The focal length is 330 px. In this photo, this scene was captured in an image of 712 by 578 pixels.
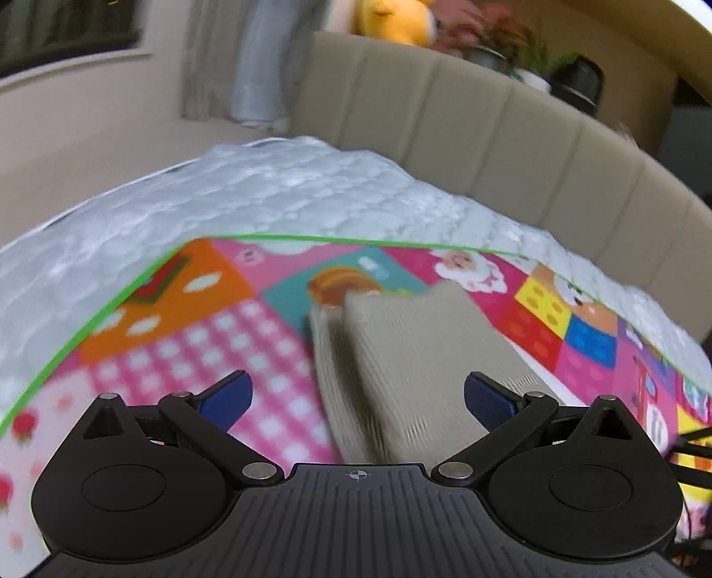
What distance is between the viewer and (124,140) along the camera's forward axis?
1005mm

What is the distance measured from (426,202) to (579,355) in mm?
433

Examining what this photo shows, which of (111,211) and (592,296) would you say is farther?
(592,296)

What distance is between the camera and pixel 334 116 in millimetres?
817

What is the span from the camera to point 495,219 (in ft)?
2.36

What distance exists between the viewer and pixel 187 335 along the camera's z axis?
0.27 meters

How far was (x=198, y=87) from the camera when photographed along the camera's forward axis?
1.19 meters

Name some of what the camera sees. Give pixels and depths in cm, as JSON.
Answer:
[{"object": "beige padded headboard", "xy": [445, 116], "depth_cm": 71.0}, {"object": "mat", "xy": [200, 347], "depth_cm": 27.0}, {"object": "white quilted bed cover", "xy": [266, 190], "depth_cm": 54.5}]

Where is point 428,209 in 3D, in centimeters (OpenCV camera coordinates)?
(14.4, -17.2, 65.1)

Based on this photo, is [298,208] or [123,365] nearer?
[123,365]

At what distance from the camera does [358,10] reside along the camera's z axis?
78.3 centimetres

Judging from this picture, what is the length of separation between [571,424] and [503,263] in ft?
1.62

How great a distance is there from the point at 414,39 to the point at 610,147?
0.62 meters

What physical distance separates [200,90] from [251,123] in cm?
31.7

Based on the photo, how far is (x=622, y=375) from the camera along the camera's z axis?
360 mm

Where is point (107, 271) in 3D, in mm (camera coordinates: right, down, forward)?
(-291, -27, 308)

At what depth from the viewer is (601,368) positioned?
37.6cm

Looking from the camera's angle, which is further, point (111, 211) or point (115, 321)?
point (111, 211)
